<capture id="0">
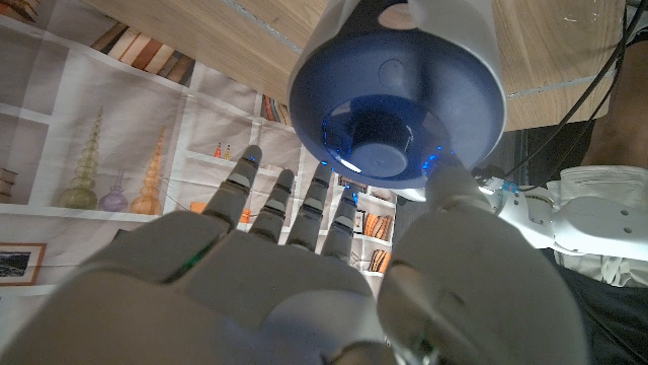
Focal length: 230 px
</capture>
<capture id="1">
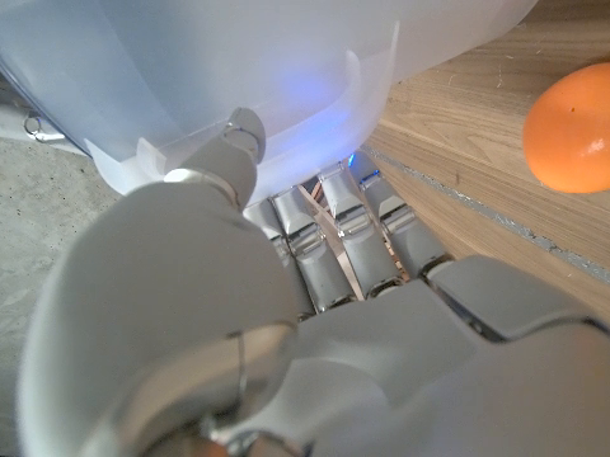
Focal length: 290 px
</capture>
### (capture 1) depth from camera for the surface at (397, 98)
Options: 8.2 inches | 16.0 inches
16.0 inches

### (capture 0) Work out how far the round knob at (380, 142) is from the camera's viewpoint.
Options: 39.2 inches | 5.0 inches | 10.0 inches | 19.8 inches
5.0 inches

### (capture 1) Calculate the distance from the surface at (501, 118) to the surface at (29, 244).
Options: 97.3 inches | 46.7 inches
46.7 inches

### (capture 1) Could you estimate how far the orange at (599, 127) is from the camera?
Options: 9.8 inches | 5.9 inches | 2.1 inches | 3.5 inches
5.9 inches

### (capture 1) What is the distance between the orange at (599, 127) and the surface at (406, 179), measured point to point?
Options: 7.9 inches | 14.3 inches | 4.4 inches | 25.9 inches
14.3 inches

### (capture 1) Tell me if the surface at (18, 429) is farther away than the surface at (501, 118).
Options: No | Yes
Yes

